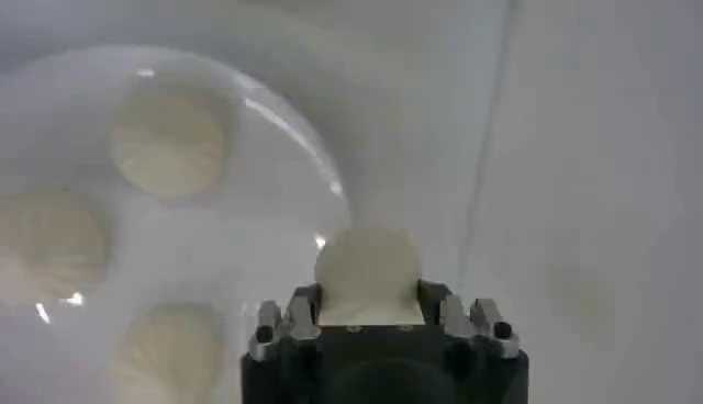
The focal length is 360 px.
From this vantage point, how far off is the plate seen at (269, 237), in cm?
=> 31.9 cm
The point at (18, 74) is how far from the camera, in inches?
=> 9.1 in
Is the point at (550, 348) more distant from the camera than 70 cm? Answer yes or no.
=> No
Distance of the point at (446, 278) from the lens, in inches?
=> 15.9 in
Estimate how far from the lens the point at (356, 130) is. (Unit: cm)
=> 35.3 cm
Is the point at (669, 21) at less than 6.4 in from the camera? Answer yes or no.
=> No
